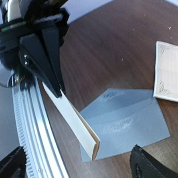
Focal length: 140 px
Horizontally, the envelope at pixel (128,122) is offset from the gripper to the right.
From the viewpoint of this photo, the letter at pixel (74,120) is fifteen centimetres away.
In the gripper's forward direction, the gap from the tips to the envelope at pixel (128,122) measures eighteen centimetres.
